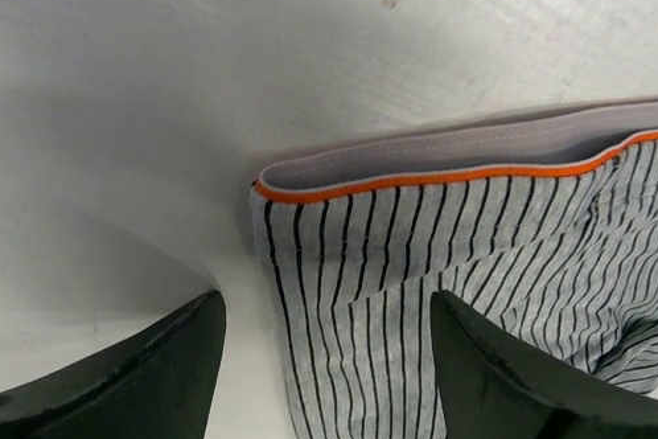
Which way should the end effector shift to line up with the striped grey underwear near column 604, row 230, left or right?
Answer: Should be right.
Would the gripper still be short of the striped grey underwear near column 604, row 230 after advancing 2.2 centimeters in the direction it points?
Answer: Yes.
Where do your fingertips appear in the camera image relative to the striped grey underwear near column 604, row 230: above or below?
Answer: In the camera image, the fingertips are below the striped grey underwear near column 604, row 230.
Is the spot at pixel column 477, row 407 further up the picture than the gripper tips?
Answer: No.
